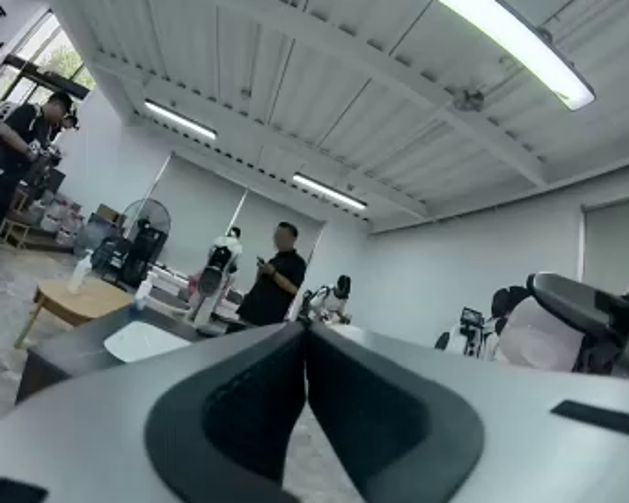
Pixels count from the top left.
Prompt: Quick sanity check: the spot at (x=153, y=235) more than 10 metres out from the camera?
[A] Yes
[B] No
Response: B

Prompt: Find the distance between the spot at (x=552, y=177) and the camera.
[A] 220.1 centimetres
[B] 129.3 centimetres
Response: A

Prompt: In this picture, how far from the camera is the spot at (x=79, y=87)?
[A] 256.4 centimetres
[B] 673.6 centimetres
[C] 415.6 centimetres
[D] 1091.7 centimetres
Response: C

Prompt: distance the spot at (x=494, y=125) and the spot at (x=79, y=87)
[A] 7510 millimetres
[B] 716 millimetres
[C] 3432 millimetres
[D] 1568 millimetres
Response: A

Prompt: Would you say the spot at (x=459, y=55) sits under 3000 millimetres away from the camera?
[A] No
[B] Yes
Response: B

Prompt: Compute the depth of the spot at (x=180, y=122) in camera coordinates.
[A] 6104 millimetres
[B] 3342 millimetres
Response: B

